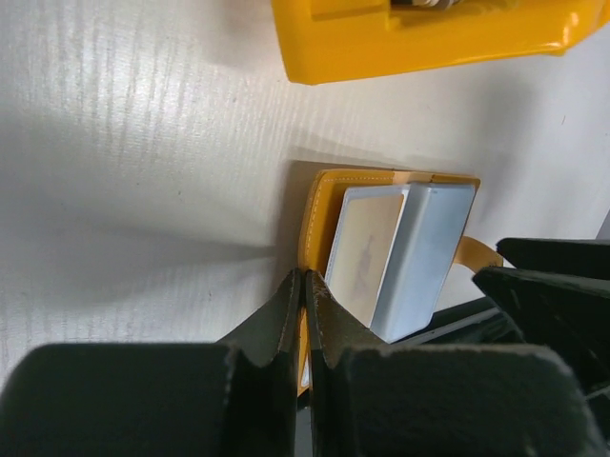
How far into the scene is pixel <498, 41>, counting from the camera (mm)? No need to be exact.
Roughly 84 mm
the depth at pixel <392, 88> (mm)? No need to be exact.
Roughly 159 mm
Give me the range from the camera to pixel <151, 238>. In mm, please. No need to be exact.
Roughly 116 mm
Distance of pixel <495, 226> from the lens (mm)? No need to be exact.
Roughly 293 mm
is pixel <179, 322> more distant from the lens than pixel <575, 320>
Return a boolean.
False
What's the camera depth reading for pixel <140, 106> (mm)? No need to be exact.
Roughly 100 mm
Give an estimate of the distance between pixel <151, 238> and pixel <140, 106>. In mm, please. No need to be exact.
Roughly 40 mm
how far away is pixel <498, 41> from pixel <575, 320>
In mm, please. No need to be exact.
Roughly 171 mm
